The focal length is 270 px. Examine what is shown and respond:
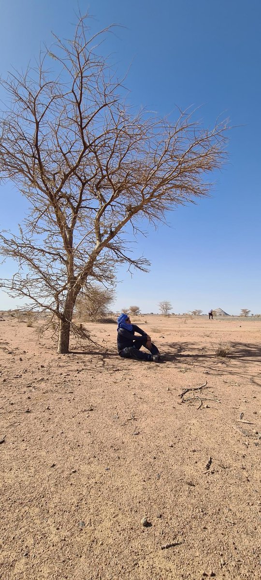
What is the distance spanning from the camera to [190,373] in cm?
479

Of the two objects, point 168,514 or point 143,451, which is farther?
point 143,451

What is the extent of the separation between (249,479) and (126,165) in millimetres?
6439

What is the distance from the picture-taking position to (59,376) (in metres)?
4.47

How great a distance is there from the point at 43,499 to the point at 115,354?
15.3 feet

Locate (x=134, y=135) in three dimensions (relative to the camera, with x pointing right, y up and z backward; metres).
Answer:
(0.09, 3.30, -5.66)

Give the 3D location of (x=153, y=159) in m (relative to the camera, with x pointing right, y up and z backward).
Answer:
(0.53, 2.92, -5.97)

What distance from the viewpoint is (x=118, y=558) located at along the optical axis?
1404 mm

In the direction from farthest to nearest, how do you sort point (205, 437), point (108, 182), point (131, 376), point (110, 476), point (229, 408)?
point (108, 182)
point (131, 376)
point (229, 408)
point (205, 437)
point (110, 476)

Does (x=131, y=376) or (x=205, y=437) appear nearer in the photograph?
(x=205, y=437)

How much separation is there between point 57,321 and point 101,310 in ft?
17.2

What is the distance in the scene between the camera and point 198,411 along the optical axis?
3.21m

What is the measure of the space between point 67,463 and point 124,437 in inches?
24.7

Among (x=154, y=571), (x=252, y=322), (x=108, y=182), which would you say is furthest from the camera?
(x=252, y=322)

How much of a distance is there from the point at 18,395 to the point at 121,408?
1.45 metres

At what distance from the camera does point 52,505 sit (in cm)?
174

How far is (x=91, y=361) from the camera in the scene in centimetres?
563

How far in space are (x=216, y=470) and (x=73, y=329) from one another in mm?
4669

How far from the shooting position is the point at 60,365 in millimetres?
5191

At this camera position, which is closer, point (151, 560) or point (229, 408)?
point (151, 560)

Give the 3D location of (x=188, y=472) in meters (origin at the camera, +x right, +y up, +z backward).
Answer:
(0.45, -1.42, -2.07)

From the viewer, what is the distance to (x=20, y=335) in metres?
8.96

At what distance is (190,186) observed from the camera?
6512 millimetres
